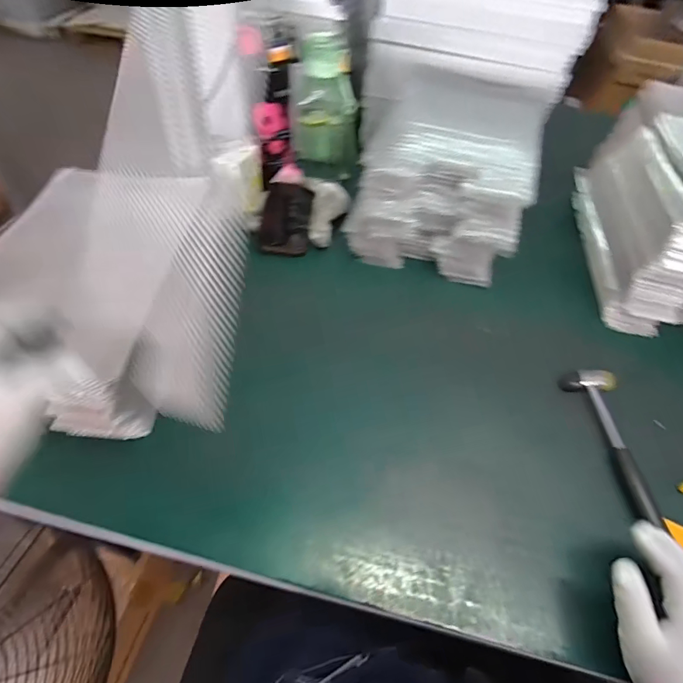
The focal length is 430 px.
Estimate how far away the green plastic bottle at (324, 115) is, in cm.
71.1
